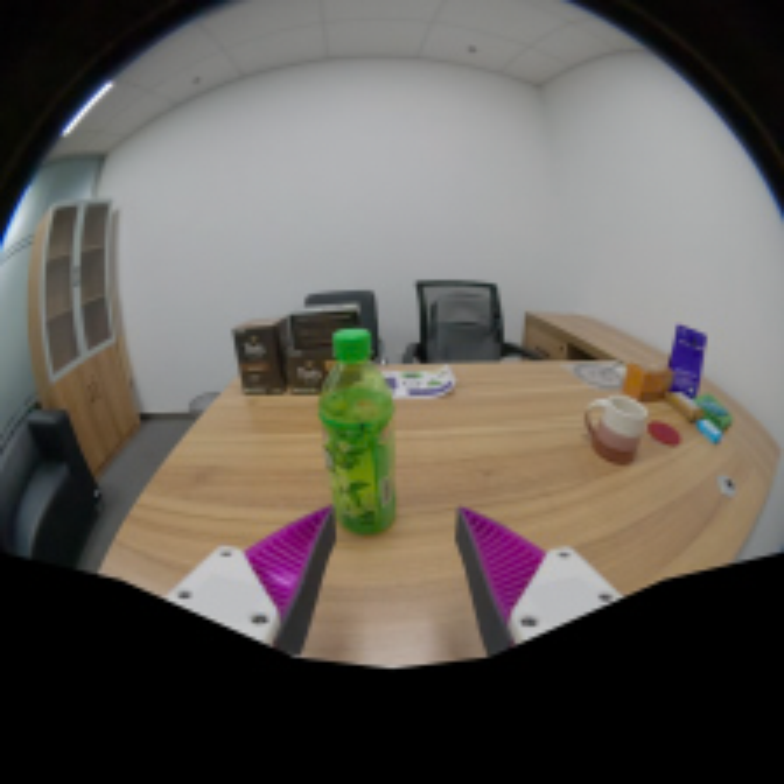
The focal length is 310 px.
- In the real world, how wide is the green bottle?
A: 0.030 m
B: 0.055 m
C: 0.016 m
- B
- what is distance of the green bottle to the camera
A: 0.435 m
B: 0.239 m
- B
